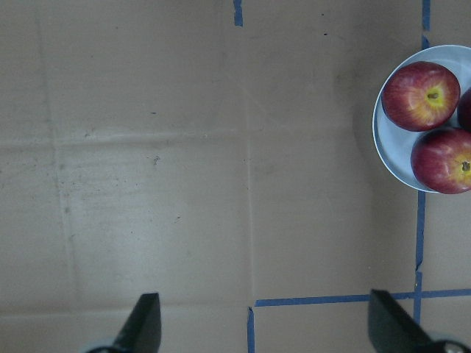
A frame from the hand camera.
<question>What's the remaining forward stroke to the apple seen at (421,93)? Answer in m.</question>
<answer>0.224 m</answer>
<question>how far should the hand go to the side and up or down to be in front of the apple seen at (421,93)
Answer in m.</question>
<answer>0.185 m to the right, 0.126 m up</answer>
